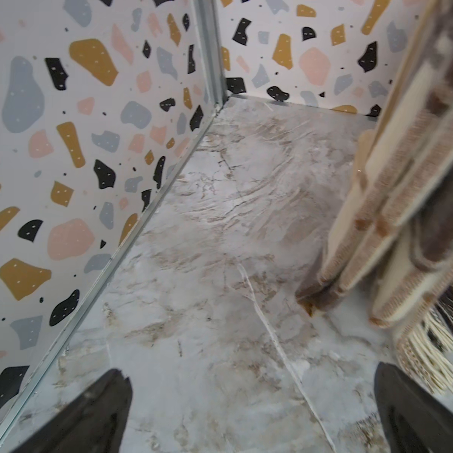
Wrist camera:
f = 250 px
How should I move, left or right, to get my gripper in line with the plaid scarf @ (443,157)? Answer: That's right.
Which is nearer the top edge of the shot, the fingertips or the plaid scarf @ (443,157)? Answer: The plaid scarf @ (443,157) is nearer the top of the shot than the fingertips.
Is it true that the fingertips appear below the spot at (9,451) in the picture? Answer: No.
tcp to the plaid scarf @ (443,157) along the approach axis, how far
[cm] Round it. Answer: I'd say 5 centimetres.
